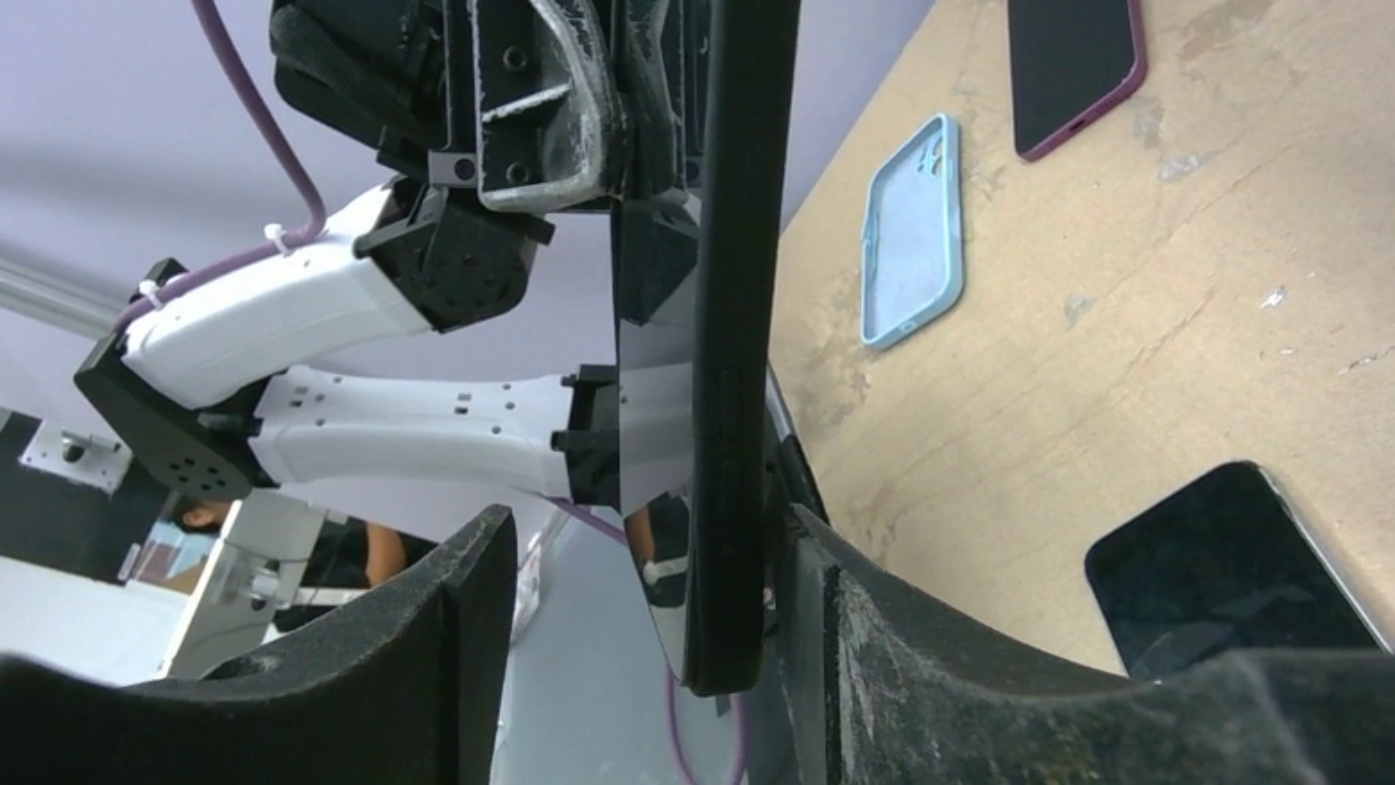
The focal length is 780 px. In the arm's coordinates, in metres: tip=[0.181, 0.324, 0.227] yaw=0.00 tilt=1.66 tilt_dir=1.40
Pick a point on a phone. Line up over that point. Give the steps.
Phone: at (1105, 51)
Spot straight below the gripper: (1315, 772)
Error right in the image ≈ 0.116 m, ignoring height (the point only appears left of the landing spot because of the viewpoint)
Error up in the image ≈ 0.312 m
Image right, in the arm's axes = (cos(yaw), sin(yaw)) = (cos(0.00), sin(0.00)) = (1.000, 0.000)
Image up, in the arm's axes = (-sin(yaw), cos(yaw)) = (0.000, 1.000)
Move = error right × image right + error up × image up = 0.116 × (1.000, 0.000) + 0.312 × (0.000, 1.000) = (0.116, 0.312) m
New position = tip + move = (0.181, 0.324) + (0.116, 0.312) = (0.297, 0.636) m
Distance to move = √(0.116² + 0.312²) = 0.333 m
Lined up before moving (within 0.02 m)? 0.333 ≥ 0.02, so no
